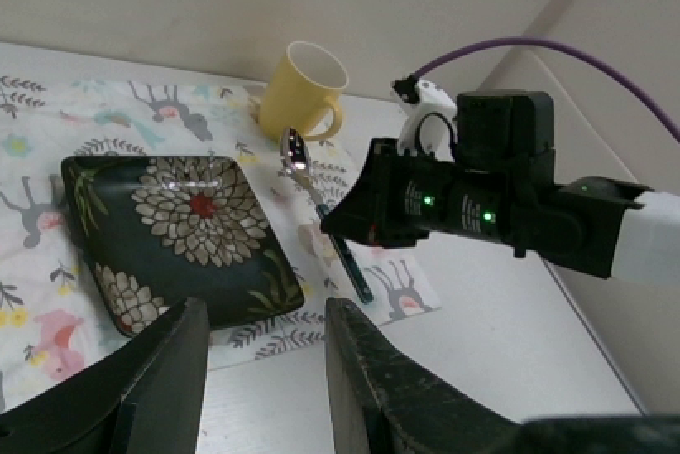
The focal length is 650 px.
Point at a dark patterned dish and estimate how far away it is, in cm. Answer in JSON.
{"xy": [171, 229], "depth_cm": 60.6}
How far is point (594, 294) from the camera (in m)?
0.905
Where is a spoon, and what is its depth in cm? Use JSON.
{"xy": [292, 144], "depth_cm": 70.8}
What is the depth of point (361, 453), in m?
0.080
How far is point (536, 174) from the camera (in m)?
0.483
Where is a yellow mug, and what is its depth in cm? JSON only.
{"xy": [303, 91], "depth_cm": 71.7}
